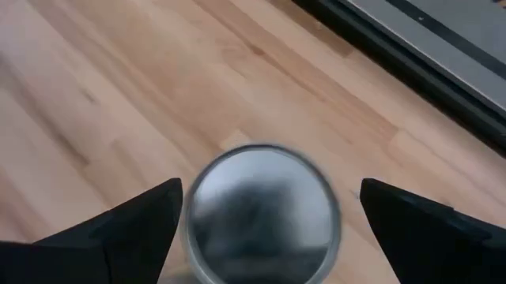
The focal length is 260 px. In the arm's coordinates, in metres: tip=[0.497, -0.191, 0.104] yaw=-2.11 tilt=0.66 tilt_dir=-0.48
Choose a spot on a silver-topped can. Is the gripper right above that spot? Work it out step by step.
Silver-topped can: pixel (261, 212)
Where the gripper would land: (276, 188)
Offset right in the picture: about -0.006 m
Offset up in the picture: about -0.009 m
Picture right, in the arm's axes = (cos(yaw), sin(yaw)) = (cos(-2.11), sin(-2.11)) = (-0.513, -0.858)
Picture up, in the arm's axes = (-sin(yaw), cos(yaw)) = (0.858, -0.513)
Move = offset right * picture right + offset up * picture up = -0.006 * (-0.513, -0.858) + (-0.009) * (0.858, -0.513) = (-0.005, 0.010) m
New position = tip + move = (0.497, -0.191) + (-0.005, 0.010) = (0.492, -0.181) m
Length of the move = sqrt((-0.005)^2 + 0.010^2) = 0.011 m
Lined up (within 0.02 m)? 0.011 < 0.02, so yes
